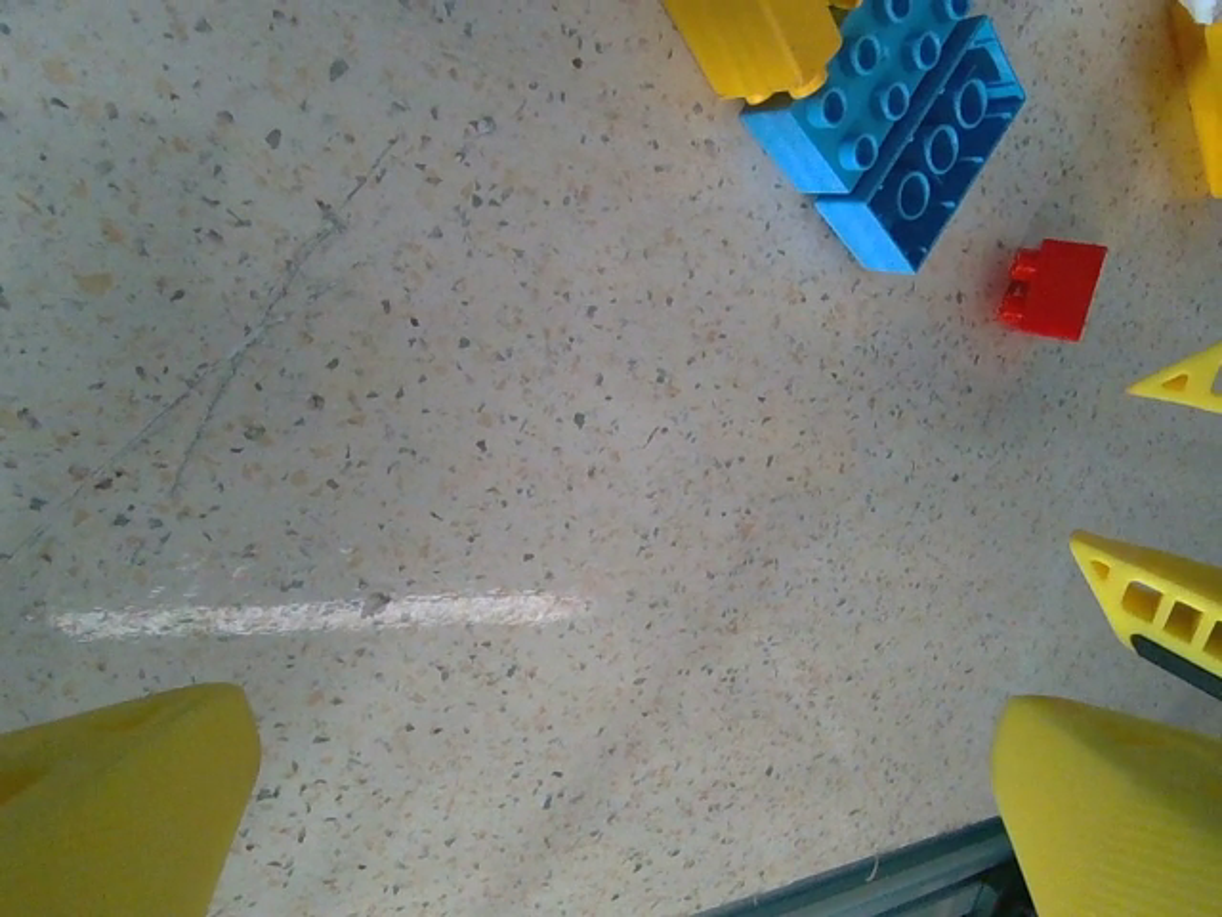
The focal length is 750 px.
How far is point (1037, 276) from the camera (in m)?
0.255
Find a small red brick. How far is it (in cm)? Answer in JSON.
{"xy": [1051, 291], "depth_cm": 25.5}
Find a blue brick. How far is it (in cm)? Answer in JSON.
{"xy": [898, 125], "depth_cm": 20.0}
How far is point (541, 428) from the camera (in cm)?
19.4
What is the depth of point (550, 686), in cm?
22.1
